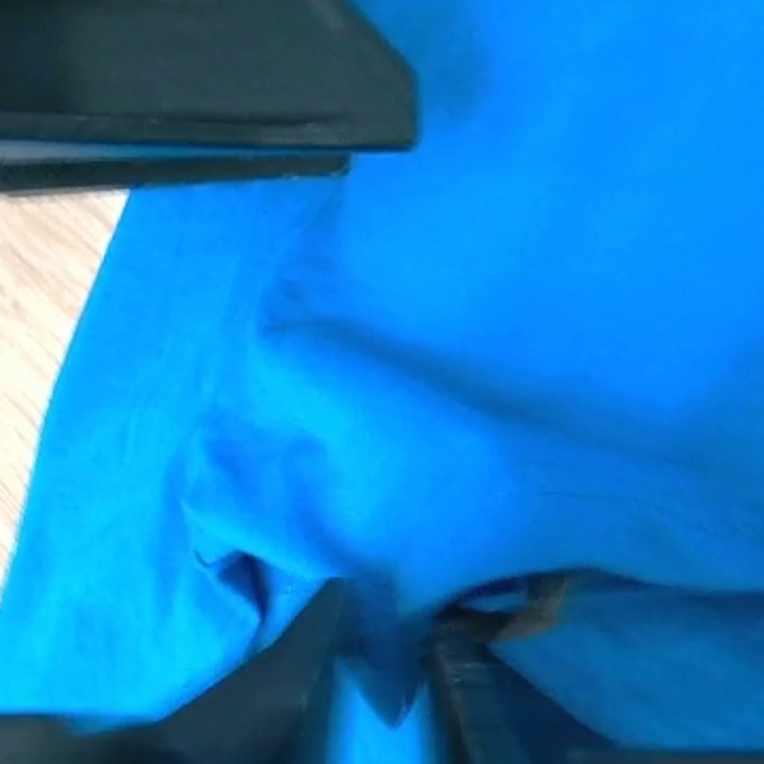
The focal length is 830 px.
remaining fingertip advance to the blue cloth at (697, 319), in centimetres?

3.7 cm

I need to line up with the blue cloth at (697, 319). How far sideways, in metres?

Right 0.056 m

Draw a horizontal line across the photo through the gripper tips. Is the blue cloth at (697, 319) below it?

No

